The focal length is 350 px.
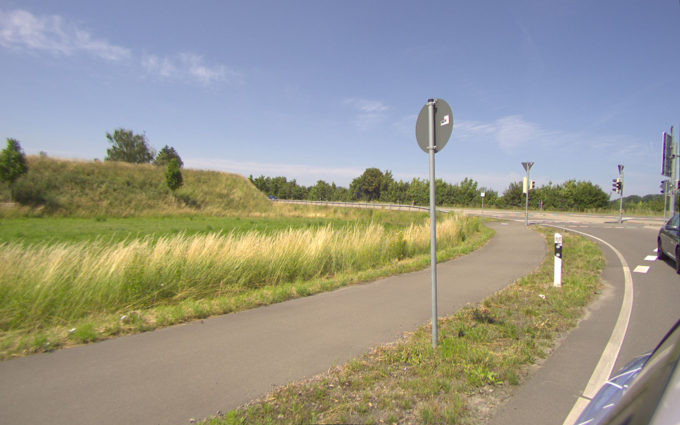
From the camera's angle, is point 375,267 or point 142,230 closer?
point 375,267

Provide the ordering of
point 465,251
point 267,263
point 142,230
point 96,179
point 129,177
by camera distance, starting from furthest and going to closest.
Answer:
point 129,177 > point 96,179 > point 142,230 > point 465,251 > point 267,263

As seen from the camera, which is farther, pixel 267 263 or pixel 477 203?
pixel 477 203

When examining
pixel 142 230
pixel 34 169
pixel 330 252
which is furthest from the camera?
pixel 34 169

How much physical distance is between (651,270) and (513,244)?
23.0 ft

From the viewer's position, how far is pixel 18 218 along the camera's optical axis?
29724mm

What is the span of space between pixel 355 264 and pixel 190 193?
44.9m

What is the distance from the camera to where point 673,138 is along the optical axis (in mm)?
26519

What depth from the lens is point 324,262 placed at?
30.8ft

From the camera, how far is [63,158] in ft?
133

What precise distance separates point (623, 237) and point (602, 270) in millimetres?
11760

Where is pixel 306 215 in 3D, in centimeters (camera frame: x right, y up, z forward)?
(-462, -102, 5677)

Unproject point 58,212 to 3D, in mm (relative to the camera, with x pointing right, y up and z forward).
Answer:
(-26137, -397, 33160)

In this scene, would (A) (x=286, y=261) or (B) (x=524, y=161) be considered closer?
(A) (x=286, y=261)

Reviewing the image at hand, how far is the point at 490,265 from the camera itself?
33.8 ft

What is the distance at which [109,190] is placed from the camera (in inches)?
1559

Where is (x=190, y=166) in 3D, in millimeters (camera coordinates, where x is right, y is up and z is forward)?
(-23208, 6361, 56195)

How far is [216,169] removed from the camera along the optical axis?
61311mm

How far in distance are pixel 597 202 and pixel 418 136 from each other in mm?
58035

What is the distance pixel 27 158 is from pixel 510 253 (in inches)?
1835

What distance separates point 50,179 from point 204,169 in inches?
940

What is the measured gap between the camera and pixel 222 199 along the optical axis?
51963 mm

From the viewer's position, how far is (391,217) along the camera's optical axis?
4351cm
